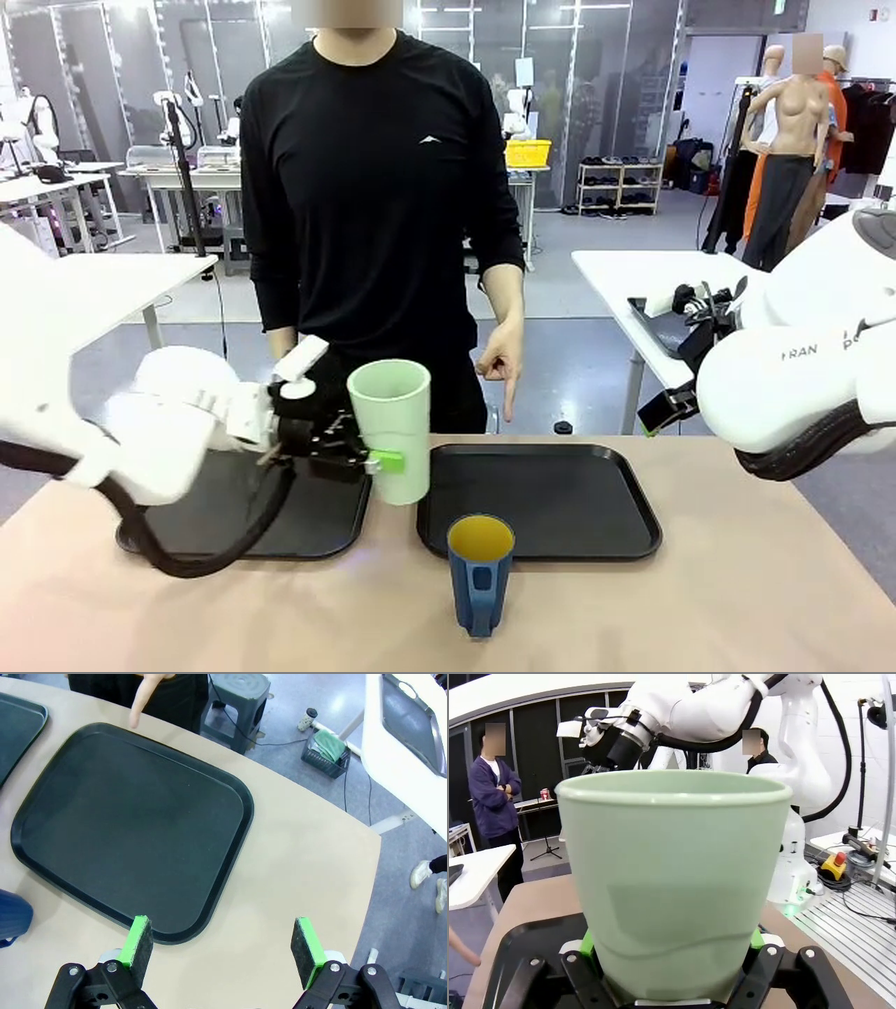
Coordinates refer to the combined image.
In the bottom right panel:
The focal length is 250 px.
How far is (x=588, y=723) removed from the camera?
362mm

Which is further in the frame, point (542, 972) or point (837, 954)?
point (837, 954)

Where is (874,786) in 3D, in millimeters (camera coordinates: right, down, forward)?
(1967, -583, 1837)

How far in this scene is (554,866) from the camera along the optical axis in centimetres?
320.5

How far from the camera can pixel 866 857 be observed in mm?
768

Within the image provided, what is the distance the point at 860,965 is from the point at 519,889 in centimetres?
90.7

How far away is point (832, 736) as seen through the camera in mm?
2150

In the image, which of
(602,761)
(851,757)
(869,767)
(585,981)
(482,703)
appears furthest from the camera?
(482,703)

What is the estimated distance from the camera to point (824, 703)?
2.080 m

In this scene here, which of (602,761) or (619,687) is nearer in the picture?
(602,761)

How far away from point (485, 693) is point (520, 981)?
4985 millimetres

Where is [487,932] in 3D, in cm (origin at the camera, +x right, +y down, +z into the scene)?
(-160.0, 74.3, 167.8)

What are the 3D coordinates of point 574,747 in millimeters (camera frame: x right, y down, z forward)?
(-1689, -1714, 3923)

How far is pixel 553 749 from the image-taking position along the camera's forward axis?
151.18 inches

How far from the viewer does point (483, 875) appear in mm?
732

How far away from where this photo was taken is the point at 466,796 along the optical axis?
3.412 m

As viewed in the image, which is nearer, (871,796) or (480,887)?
(480,887)

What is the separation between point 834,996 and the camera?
0.064 meters

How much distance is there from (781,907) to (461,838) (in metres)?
4.082

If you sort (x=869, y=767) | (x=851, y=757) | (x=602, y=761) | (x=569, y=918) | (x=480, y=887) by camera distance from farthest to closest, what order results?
1. (x=869, y=767)
2. (x=480, y=887)
3. (x=851, y=757)
4. (x=569, y=918)
5. (x=602, y=761)

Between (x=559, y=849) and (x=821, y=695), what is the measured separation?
4.211 meters

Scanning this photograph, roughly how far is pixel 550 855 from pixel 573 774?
148.6 cm

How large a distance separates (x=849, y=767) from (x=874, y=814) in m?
1.992
